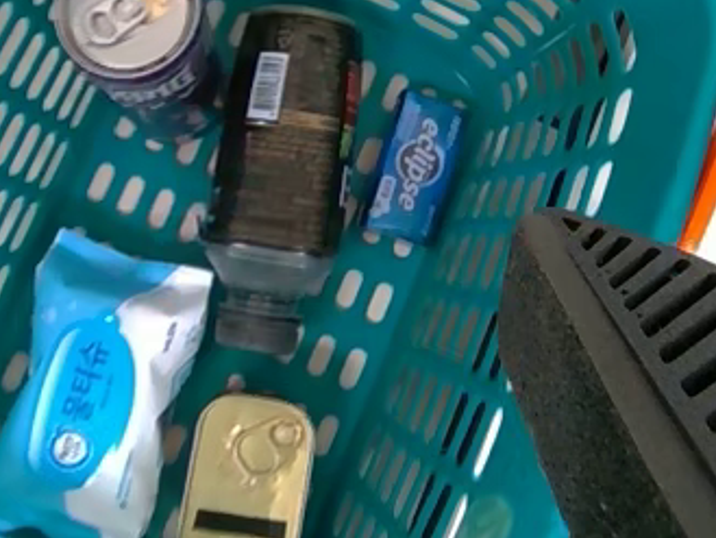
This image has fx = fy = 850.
[request] open gripper how much for the small blue packet at 412,181?
[reply] 3.8 centimetres
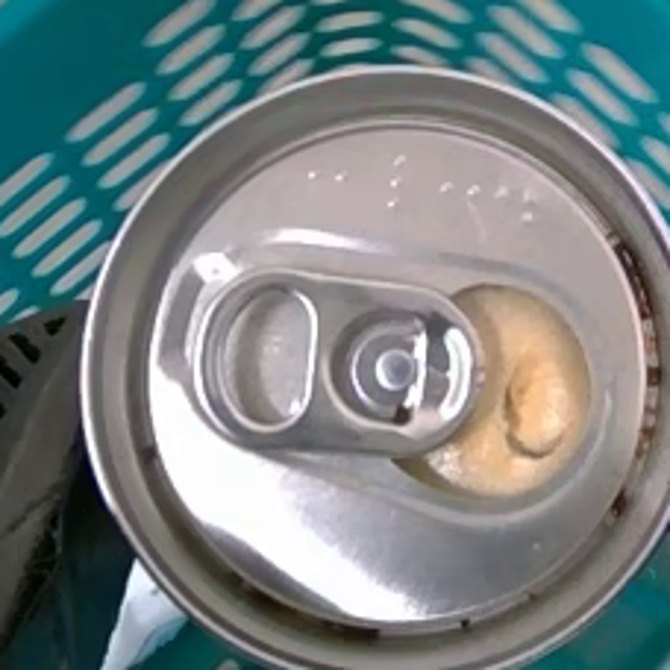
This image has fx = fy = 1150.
[request] open gripper how much for the can?
[reply] 5.7 centimetres
